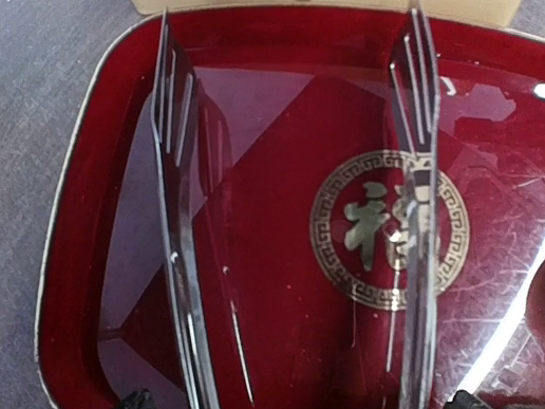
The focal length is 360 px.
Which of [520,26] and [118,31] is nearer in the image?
[520,26]

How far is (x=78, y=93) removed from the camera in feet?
0.515

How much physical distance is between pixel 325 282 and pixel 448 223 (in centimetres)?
4.7

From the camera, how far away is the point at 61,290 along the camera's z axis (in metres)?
0.114

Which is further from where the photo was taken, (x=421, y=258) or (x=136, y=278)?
(x=136, y=278)

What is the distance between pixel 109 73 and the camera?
0.133 metres

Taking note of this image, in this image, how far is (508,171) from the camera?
0.369ft

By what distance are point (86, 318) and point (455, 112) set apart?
16.4 centimetres

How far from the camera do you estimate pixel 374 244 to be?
4.46 inches

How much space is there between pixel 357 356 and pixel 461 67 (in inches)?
4.75

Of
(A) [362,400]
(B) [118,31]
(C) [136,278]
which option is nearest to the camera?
(A) [362,400]

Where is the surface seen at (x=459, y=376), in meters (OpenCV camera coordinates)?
(0.062, 0.056, 0.096)

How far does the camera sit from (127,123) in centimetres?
14.2

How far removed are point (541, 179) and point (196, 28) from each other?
15.3cm

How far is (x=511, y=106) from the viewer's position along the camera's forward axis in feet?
0.392

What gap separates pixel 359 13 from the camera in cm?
12.0

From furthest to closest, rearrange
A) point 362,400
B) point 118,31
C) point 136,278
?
point 118,31 > point 136,278 > point 362,400

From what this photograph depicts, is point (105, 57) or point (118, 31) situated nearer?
point (105, 57)

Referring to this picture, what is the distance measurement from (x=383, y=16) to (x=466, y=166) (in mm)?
65

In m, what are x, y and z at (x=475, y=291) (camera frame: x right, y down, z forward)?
(0.068, 0.028, 0.103)

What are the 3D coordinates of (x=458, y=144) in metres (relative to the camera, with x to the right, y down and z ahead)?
(0.069, -0.023, 0.118)

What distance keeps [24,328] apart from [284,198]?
0.425 feet

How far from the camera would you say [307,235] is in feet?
0.386
